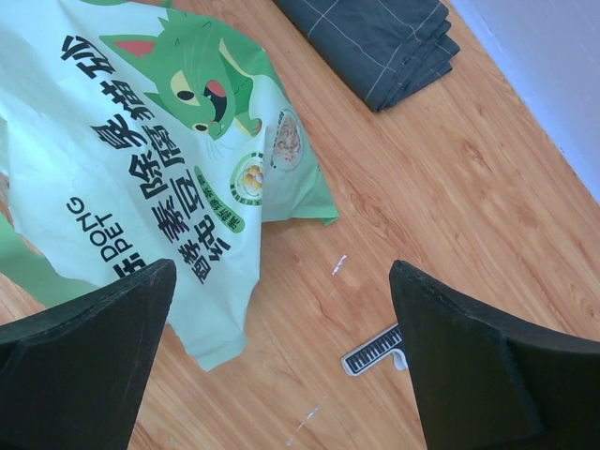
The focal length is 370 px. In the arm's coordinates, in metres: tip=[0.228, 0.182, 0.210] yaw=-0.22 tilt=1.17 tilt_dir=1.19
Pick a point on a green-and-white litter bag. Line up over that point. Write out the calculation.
Green-and-white litter bag: at (155, 141)
Going straight down, the gripper lands at: (236, 288)
Offset right in the picture ~ -0.056 m
Offset up in the picture ~ 0.078 m
Picture right, in the arm's axes = (cos(yaw), sin(yaw)) = (cos(-0.22), sin(-0.22)) = (0.976, -0.218)
Picture up, in the arm's axes = (-sin(yaw), cos(yaw)) = (0.218, 0.976)
Move = offset right * picture right + offset up * picture up = -0.056 * (0.976, -0.218) + 0.078 * (0.218, 0.976) = (-0.038, 0.088) m
New position = tip + move = (0.228, 0.182) + (-0.038, 0.088) = (0.190, 0.270) m
Length of the move = sqrt((-0.038)**2 + 0.088**2) = 0.096 m
Lined up before moving (within 0.02 m)? 0.096 >= 0.02, so no
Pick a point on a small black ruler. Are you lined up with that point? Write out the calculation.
Small black ruler: at (388, 342)
Going straight down, the gripper lands at: (236, 288)
Offset right in the picture ~ 0.178 m
Offset up in the picture ~ -0.040 m
Picture right, in the arm's axes = (cos(yaw), sin(yaw)) = (cos(-0.22), sin(-0.22)) = (0.976, -0.218)
Picture up, in the arm's axes = (-sin(yaw), cos(yaw)) = (0.218, 0.976)
Move = offset right * picture right + offset up * picture up = 0.178 * (0.976, -0.218) + (-0.040) * (0.218, 0.976) = (0.165, -0.078) m
New position = tip + move = (0.228, 0.182) + (0.165, -0.078) = (0.393, 0.104) m
Length of the move = sqrt(0.165**2 + (-0.078)**2) = 0.183 m
Lined up (within 0.02 m)? 0.183 >= 0.02, so no
